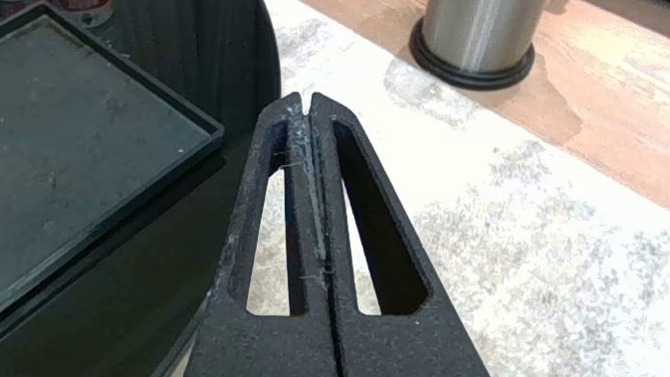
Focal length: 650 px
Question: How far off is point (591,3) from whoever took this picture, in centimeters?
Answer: 143.0 cm

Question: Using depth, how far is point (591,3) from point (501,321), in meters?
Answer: 0.824 m

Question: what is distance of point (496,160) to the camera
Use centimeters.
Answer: 111.6 cm

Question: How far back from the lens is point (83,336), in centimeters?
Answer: 38.5 cm

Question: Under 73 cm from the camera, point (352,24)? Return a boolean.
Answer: false

